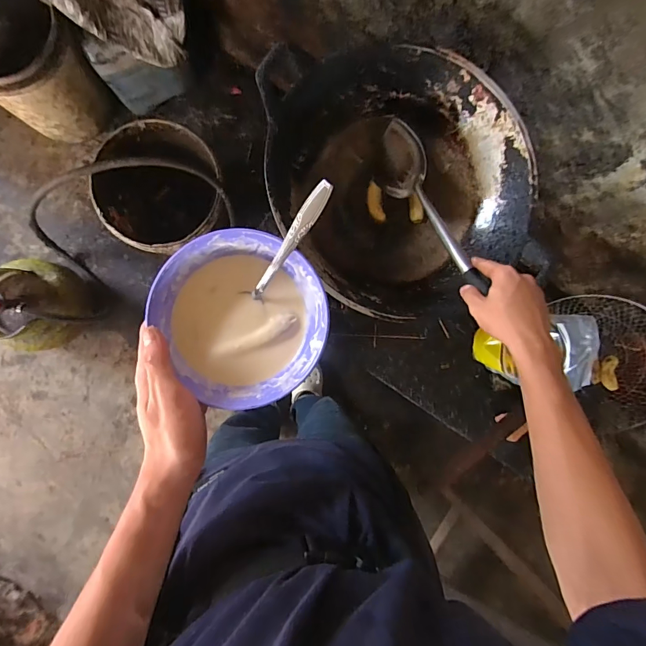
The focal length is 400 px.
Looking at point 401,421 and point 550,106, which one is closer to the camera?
point 550,106

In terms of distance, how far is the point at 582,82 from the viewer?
2.570ft

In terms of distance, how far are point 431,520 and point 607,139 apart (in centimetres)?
134.1

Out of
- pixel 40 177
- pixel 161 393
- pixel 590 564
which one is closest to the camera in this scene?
pixel 161 393

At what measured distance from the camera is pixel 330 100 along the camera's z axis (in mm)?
674

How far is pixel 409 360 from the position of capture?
93.9 centimetres

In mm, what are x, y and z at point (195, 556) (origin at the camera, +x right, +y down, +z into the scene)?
(-114, 208, 353)

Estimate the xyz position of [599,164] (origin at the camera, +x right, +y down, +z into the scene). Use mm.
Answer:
(652, -372, 934)

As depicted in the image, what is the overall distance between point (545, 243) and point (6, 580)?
2.268m

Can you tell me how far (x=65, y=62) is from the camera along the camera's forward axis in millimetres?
1096

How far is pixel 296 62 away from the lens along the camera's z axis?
23.58 inches

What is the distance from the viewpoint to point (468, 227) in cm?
75.4

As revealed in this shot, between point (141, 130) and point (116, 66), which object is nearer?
point (141, 130)

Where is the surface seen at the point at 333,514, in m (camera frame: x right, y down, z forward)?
(0.009, 0.178, 0.368)

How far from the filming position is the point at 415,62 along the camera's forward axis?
0.672m

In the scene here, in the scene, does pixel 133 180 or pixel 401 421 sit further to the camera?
pixel 401 421

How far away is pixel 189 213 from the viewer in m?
1.406

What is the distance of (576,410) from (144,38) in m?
1.338

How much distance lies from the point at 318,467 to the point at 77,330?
3.877 ft

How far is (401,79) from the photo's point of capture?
2.264 feet

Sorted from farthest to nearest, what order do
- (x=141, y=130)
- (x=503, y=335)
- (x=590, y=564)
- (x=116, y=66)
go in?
1. (x=116, y=66)
2. (x=141, y=130)
3. (x=503, y=335)
4. (x=590, y=564)

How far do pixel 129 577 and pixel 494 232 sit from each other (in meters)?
0.711

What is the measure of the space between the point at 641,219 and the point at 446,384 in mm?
709
